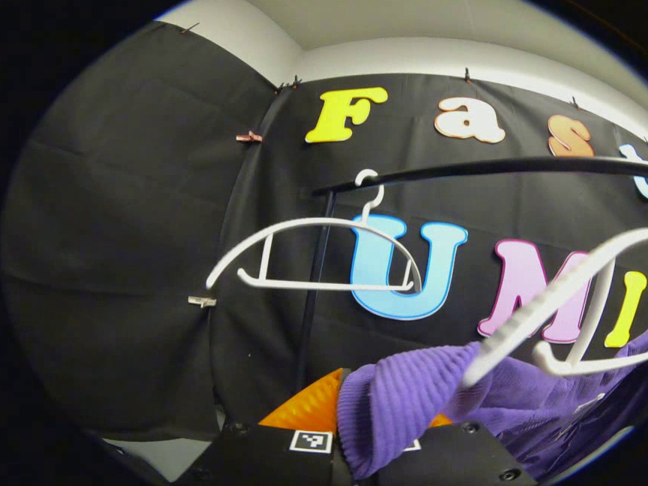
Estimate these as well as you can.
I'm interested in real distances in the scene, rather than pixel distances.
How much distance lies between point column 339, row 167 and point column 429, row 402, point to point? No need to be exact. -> approx. 0.80m
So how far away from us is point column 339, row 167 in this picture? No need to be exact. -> approx. 0.78m
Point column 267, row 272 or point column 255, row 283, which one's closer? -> point column 255, row 283
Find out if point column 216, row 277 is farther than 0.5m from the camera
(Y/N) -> N
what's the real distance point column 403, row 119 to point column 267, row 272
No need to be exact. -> approx. 0.79m
